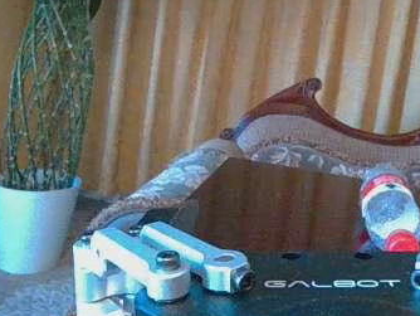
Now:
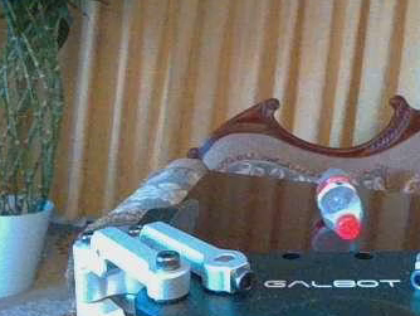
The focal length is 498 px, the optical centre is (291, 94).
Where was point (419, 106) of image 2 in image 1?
out of view
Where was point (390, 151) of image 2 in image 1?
out of view
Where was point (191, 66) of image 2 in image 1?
[230, 41]
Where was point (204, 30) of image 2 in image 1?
[244, 4]
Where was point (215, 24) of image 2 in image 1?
out of view
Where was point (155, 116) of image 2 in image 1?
[190, 93]
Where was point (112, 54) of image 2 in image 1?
[148, 27]
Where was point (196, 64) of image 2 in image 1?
[235, 40]
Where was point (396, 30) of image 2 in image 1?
out of view
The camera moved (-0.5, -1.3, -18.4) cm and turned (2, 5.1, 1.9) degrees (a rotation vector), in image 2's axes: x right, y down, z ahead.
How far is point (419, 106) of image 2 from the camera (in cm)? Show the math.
Same point in image 1: out of view, so can't triangulate
Depth ≈ 266.4 cm
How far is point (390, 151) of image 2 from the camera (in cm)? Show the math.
Same point in image 1: out of view, so can't triangulate
Depth ≈ 220.5 cm
